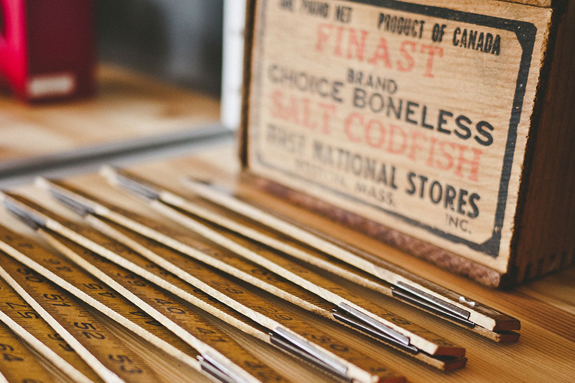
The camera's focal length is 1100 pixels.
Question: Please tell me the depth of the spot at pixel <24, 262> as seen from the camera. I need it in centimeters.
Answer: Looks like 40.8 cm.

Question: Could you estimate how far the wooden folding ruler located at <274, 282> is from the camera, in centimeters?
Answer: About 40.0 cm from the camera.

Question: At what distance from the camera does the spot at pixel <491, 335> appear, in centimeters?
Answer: Roughly 37.4 cm from the viewpoint.

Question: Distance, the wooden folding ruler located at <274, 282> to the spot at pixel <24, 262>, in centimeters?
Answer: About 9.3 cm apart.

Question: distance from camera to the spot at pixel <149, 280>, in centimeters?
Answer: It's 40.0 cm away.

